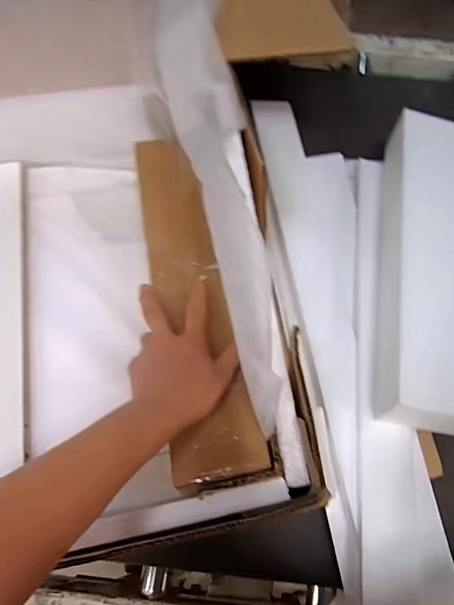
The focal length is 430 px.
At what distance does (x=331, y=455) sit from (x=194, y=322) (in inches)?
9.00

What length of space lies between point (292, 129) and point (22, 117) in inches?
16.36

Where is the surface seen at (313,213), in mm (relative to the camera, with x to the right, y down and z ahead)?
(131, -127, 659)

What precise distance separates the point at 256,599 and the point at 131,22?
68.1 centimetres

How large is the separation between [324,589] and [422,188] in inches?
20.67

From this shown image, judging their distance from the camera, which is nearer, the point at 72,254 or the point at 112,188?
the point at 72,254

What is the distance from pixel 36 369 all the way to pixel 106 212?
229 mm

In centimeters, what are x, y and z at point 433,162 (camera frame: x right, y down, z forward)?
(28.4, -18.8, 59.6)

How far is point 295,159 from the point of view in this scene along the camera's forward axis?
2.300ft

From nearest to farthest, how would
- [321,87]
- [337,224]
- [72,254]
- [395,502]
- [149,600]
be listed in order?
[395,502]
[149,600]
[72,254]
[337,224]
[321,87]

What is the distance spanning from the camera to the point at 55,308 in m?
0.548

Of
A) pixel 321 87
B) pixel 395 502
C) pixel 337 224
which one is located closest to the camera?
pixel 395 502

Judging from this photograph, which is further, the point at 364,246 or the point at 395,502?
the point at 364,246

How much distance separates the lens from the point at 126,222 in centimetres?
61.9

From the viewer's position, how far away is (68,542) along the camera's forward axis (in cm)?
26.4

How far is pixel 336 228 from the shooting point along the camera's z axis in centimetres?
64.7

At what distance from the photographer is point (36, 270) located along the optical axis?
563 mm

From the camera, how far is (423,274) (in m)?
0.521

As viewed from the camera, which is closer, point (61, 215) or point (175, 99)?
point (175, 99)

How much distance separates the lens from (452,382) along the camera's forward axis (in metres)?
0.465

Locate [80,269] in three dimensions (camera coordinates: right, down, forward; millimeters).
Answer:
(-177, -35, 575)

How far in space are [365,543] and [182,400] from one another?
0.854 feet

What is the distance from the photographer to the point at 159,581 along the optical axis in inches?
18.69
